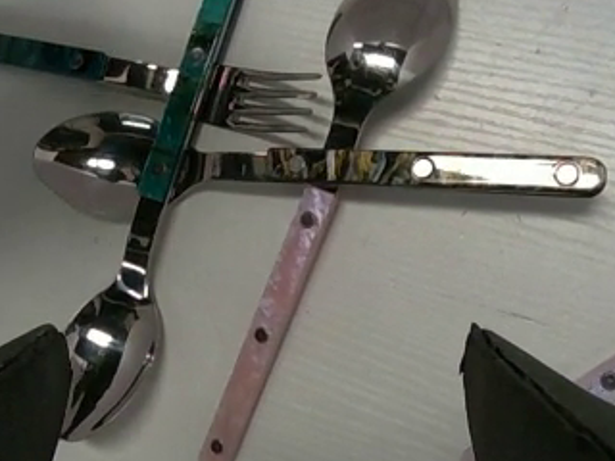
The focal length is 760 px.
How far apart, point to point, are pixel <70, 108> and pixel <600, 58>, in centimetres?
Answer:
Roughly 21.0 centimetres in a straight line.
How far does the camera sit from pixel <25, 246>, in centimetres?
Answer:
Around 32.1 centimetres.
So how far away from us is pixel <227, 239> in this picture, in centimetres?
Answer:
Pixel <227, 239> sits about 29.4 centimetres away.
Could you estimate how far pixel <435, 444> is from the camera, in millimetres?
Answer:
Somewhere near 264 millimetres.
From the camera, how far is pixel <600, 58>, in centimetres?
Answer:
I'd estimate 26.1 centimetres.
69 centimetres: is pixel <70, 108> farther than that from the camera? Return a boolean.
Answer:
False
